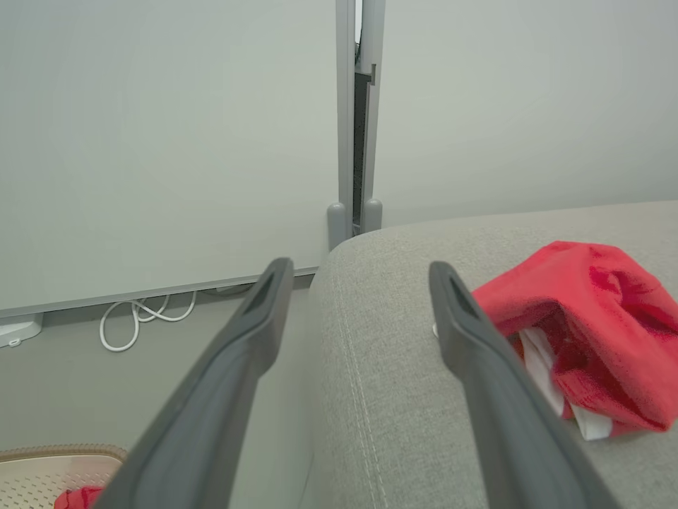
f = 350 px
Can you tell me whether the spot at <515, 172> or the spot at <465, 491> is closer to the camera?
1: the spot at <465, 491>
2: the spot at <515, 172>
1
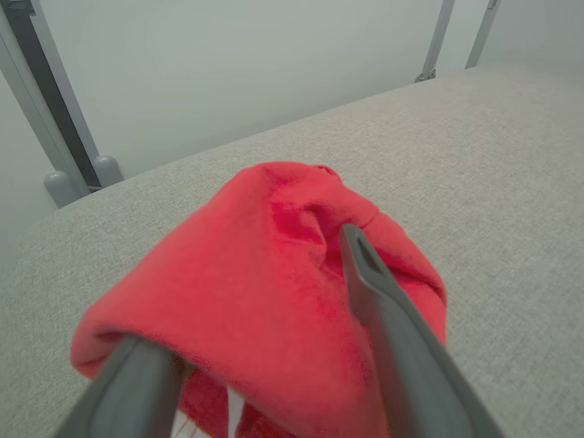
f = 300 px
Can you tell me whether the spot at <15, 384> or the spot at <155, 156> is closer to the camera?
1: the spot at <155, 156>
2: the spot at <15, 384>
2
